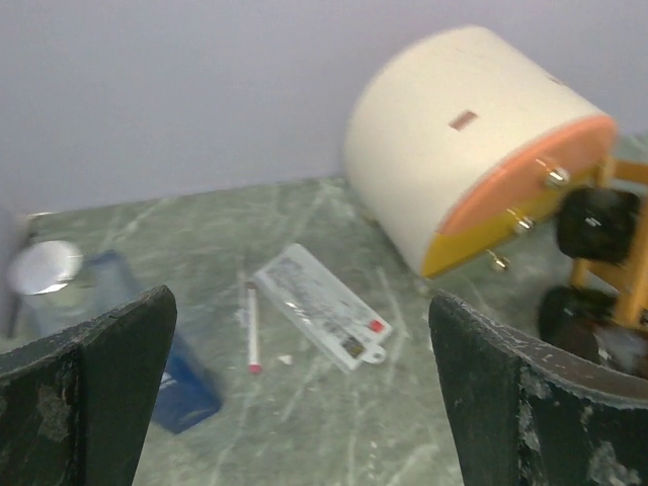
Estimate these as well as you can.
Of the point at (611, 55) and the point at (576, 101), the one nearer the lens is the point at (576, 101).
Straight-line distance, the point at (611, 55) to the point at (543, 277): 31.2cm.
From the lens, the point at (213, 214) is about 62.7cm away.
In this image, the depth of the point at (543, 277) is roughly 57.8cm.
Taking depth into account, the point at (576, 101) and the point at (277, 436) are 44.4cm apart.
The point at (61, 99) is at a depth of 49.4cm.
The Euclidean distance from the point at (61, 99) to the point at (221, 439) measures 42.3cm.
